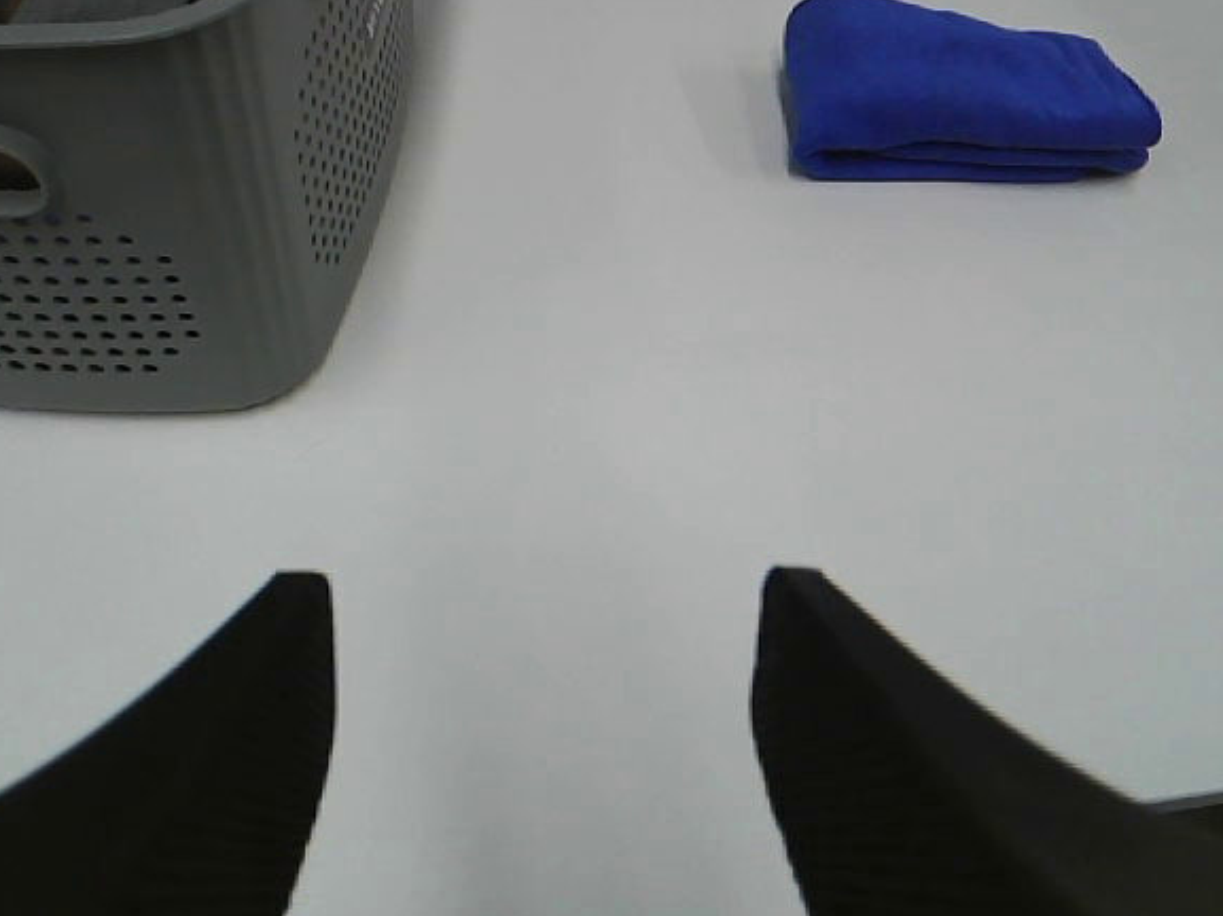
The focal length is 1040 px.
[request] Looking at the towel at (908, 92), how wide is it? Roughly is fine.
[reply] My estimate is 0.09m.
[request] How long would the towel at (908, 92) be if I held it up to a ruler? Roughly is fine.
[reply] 0.18m, roughly.
